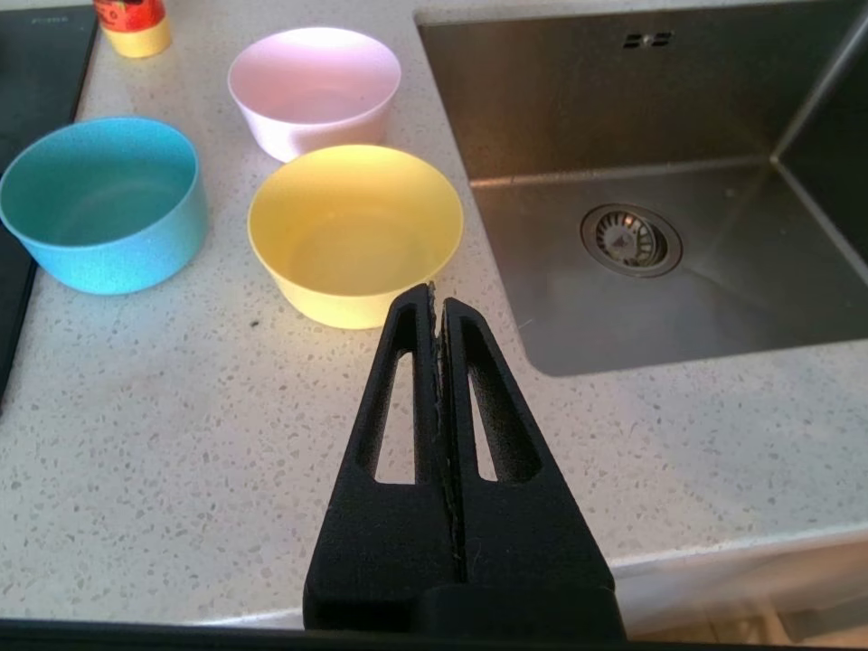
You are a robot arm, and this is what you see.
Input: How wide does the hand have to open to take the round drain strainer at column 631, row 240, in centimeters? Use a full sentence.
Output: The round drain strainer at column 631, row 240 has a width of 11.2 cm.
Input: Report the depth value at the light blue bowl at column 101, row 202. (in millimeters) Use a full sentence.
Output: In this image, the depth of the light blue bowl at column 101, row 202 is roughly 384 mm.
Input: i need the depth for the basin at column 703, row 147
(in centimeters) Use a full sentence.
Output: From the lens, the basin at column 703, row 147 is about 73.4 cm away.
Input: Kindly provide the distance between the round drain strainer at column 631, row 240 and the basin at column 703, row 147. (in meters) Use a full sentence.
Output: Measured in 3D, the distance from the round drain strainer at column 631, row 240 to the basin at column 703, row 147 is 0.181 m.
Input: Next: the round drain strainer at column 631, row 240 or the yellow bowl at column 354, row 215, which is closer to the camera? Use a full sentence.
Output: Comparing the round drain strainer at column 631, row 240 and the yellow bowl at column 354, row 215, the smaller distance from the camera belongs to the yellow bowl.
